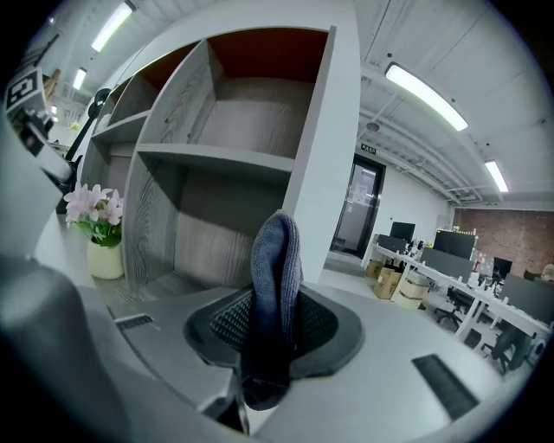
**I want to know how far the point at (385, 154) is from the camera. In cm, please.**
Approx. 212.0 centimetres

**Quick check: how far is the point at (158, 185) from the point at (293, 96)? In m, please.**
Approx. 0.335 metres

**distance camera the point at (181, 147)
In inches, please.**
Approx. 4.7 inches

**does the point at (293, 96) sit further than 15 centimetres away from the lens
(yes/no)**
Yes

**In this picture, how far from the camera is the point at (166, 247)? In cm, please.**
Approx. 24.9 centimetres

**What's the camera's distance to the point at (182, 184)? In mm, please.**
Approx. 256 millimetres

